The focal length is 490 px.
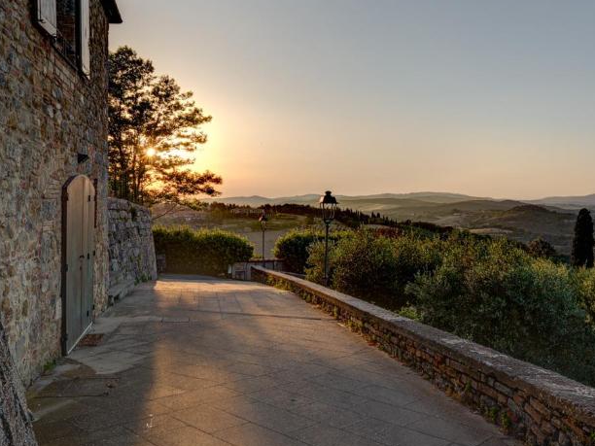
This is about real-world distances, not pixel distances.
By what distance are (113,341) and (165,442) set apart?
3.00m

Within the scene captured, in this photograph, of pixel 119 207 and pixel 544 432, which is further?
pixel 119 207

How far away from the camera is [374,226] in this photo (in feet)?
47.2

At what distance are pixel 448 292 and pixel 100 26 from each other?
261 inches

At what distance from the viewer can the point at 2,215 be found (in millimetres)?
3923

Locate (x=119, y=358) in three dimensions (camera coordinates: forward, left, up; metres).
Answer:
(5.40, 1.91, -1.46)

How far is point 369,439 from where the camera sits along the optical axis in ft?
11.6

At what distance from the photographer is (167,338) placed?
6.24m

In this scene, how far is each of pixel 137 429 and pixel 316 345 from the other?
305 cm

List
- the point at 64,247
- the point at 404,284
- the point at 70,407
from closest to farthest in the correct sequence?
1. the point at 70,407
2. the point at 64,247
3. the point at 404,284

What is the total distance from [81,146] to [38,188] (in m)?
1.80

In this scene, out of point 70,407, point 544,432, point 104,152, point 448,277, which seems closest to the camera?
point 544,432

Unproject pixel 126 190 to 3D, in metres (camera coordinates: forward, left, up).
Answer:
(22.07, 7.44, 1.39)

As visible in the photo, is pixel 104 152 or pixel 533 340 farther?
pixel 104 152

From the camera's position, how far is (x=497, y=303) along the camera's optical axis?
632 centimetres

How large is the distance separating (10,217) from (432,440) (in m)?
3.72

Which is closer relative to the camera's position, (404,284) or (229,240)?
(404,284)

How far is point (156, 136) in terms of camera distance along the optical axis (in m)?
24.0

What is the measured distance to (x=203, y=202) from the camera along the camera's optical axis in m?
24.3

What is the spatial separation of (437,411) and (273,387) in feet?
4.86

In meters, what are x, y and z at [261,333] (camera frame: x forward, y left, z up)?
(6.76, 0.49, -1.52)

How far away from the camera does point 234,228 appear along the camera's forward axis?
2328 cm

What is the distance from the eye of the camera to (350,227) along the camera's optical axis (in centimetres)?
1615
